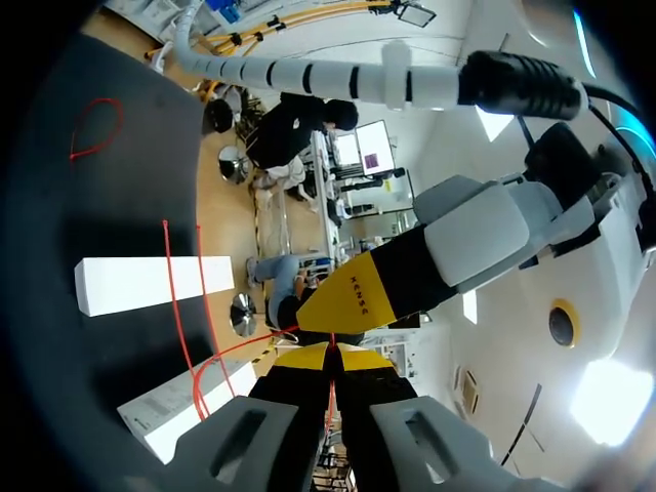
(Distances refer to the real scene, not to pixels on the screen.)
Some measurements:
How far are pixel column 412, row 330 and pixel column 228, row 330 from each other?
4083 mm
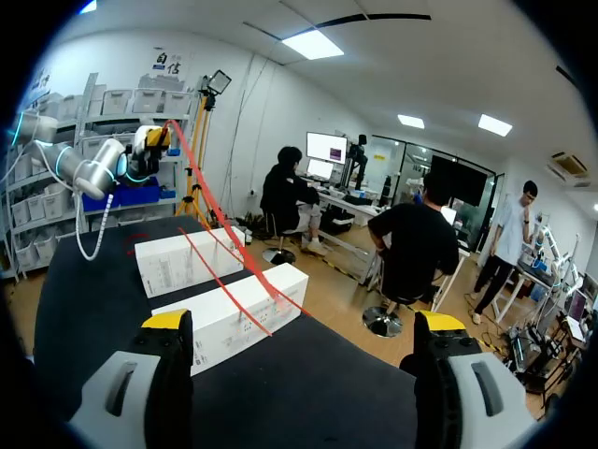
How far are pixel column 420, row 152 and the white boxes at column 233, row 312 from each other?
6130 mm
